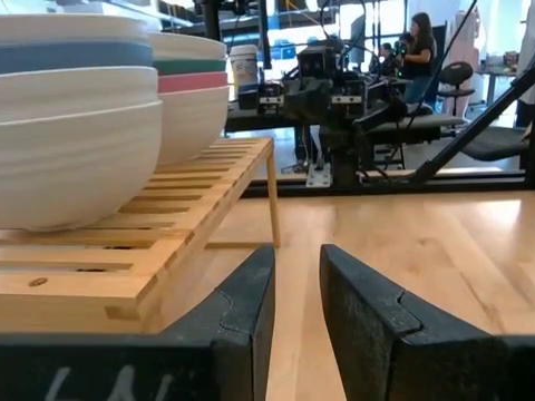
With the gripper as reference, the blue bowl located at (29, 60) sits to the left.
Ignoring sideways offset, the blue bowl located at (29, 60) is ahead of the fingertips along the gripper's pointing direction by 85 mm.
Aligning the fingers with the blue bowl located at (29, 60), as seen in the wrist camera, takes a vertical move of 61 mm up.
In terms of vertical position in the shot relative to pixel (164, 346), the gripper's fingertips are further up.
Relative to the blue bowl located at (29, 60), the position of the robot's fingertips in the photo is lower.
